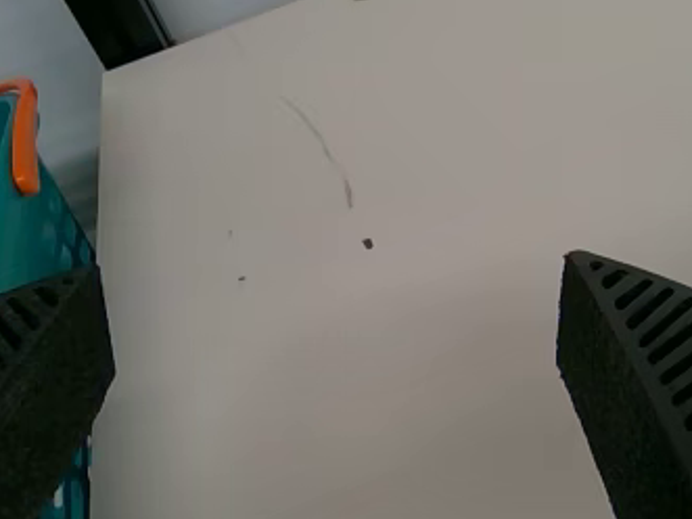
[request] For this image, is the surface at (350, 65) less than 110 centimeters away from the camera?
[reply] Yes
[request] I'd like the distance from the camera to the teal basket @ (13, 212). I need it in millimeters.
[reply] Approx. 340 millimeters
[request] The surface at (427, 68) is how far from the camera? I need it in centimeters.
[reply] Approx. 42.7 centimeters
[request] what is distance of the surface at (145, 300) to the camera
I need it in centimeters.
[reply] Approx. 37.3 centimeters
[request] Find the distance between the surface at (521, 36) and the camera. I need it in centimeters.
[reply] Approx. 42.0 centimeters
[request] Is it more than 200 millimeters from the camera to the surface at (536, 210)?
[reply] Yes
